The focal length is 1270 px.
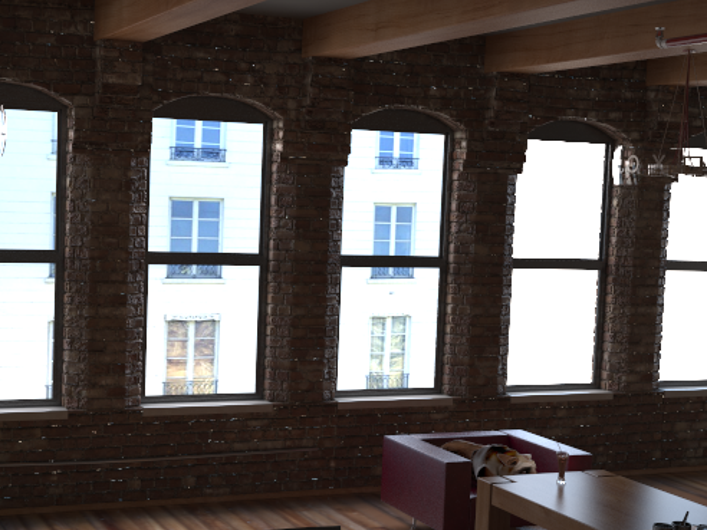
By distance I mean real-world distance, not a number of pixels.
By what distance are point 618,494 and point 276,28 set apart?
390 centimetres

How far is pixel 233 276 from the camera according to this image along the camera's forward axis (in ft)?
29.6

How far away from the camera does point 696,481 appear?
10.3 meters

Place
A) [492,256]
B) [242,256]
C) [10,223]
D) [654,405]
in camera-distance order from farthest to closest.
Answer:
[654,405]
[492,256]
[242,256]
[10,223]

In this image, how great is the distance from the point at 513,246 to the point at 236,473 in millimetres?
2841

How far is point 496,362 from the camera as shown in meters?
9.79

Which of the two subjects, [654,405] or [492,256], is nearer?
[492,256]

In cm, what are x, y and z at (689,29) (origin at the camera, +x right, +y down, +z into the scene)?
(193, -136, 746)

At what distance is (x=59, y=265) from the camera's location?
334 inches

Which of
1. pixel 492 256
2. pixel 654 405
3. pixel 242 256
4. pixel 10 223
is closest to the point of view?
pixel 10 223

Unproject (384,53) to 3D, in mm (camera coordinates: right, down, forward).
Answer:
(218, -1507, 9163)

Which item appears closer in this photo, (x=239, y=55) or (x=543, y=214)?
(x=239, y=55)

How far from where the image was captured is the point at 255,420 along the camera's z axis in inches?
353

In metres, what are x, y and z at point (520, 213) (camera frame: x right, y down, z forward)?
(1.30, -0.40, 10.02)

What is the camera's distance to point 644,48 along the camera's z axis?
308 inches

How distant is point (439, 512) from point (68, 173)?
129 inches

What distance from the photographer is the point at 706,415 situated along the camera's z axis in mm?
10697

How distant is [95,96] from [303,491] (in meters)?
3.17

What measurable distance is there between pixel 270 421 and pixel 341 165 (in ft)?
6.22

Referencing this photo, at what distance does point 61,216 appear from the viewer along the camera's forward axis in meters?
8.46

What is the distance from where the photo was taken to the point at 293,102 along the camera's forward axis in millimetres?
8896

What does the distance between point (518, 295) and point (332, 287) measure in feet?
5.45

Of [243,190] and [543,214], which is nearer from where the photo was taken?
[243,190]
